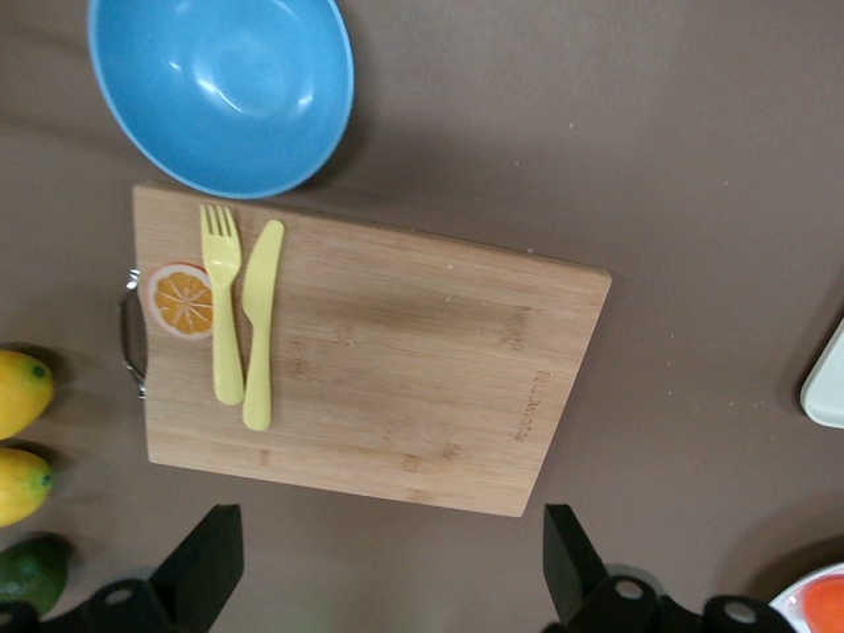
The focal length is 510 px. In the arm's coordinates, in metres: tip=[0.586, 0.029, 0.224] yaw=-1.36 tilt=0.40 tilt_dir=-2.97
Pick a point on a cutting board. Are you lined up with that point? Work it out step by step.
Cutting board: pixel (397, 358)
Spot straight below the gripper: (413, 266)
Gap right in the image ≈ -0.015 m
Gap up in the image ≈ -0.073 m
Image right, in the arm's axes = (cos(yaw), sin(yaw)) = (cos(-1.36), sin(-1.36)) = (0.209, -0.978)
Image up, in the arm's axes = (-sin(yaw), cos(yaw)) = (0.978, 0.209)
Move = gap right · image right + gap up · image up = -0.015 · (0.209, -0.978) + (-0.073) · (0.978, 0.209) = (-0.075, -0.001) m
Target = tip + move = (0.586, 0.029) + (-0.075, -0.001) = (0.511, 0.028) m
Distance to move = √((-0.075)² + (-0.001)²) = 0.075 m
Lined up (within 0.02 m)? 0.075 ≥ 0.02, so no
